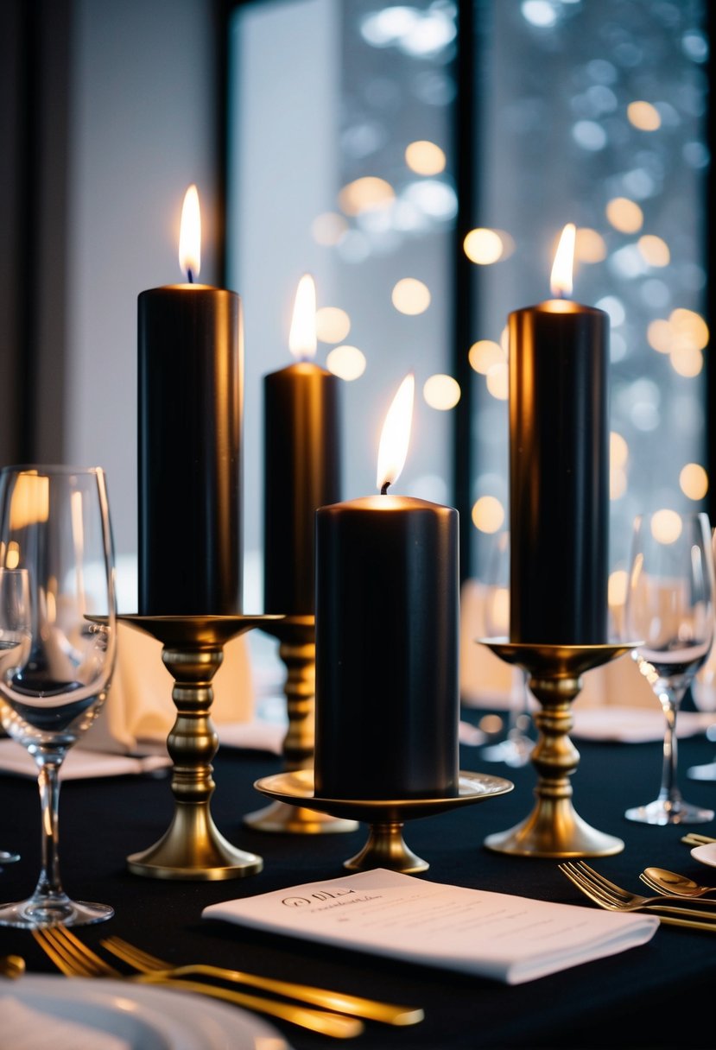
farther-by the black pillar candle at column 191, row 450 vs the gold fork at column 96, row 967: 29 centimeters
farther-by the wine glass at column 670, row 632 vs point column 93, row 486: 33 centimeters
farther-by the gold candlestick holder at column 193, row 751 vs point column 30, row 680: 17 centimeters
d(the gold candlestick holder at column 193, row 751, the black pillar candle at column 191, row 450): 18 centimeters
camera depth of point column 192, row 658: 112 centimeters
depth reading for point column 553, row 629: 120 centimeters
the wine glass at column 670, row 632 to the gold fork at column 96, row 967 dist: 56 centimeters
point column 93, row 486 distance from point column 30, row 680: 10 centimeters
